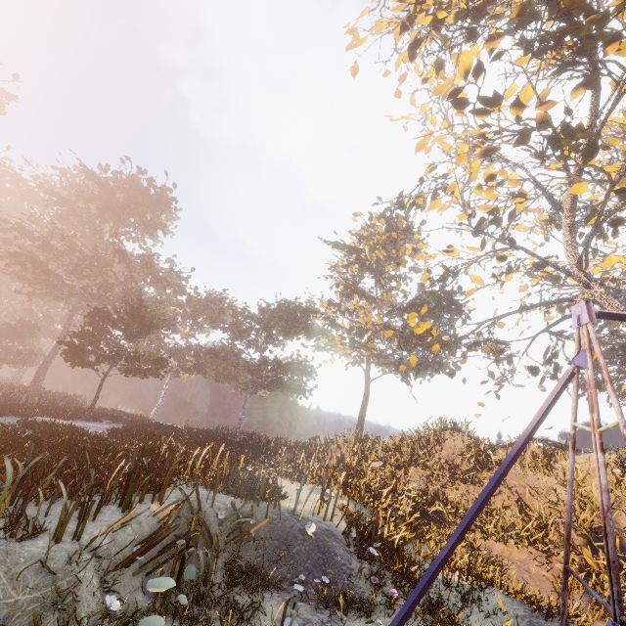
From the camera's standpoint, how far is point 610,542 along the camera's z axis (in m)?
4.23

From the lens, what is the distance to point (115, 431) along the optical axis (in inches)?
657

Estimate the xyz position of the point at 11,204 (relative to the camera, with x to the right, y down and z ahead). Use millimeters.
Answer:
(-48866, -17503, 50688)

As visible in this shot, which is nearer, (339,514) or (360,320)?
(339,514)

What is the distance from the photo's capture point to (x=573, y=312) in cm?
557

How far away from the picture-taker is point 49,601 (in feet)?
12.9

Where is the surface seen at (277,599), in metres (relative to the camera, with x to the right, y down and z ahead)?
(-0.74, 5.96, 6.52)

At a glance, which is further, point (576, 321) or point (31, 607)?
point (576, 321)

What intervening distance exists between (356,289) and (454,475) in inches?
841

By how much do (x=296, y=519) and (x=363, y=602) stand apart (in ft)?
7.97

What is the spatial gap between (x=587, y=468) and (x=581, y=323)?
1396 centimetres

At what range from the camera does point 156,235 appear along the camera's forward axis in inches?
1508

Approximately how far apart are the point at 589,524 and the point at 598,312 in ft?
34.0

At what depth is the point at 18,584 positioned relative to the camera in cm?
402

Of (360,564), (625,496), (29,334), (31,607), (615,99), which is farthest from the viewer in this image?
(29,334)

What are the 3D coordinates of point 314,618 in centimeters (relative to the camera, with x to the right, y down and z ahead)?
(3, 591, 605)

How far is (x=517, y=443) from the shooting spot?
15.8 ft

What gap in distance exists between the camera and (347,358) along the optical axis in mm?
41781

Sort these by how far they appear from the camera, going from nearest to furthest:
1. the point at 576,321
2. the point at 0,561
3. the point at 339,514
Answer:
the point at 0,561 → the point at 576,321 → the point at 339,514

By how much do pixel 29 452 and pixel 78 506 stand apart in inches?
56.0

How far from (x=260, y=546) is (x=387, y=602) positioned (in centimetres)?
318

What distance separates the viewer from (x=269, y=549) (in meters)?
7.82

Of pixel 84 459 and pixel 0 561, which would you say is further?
pixel 84 459
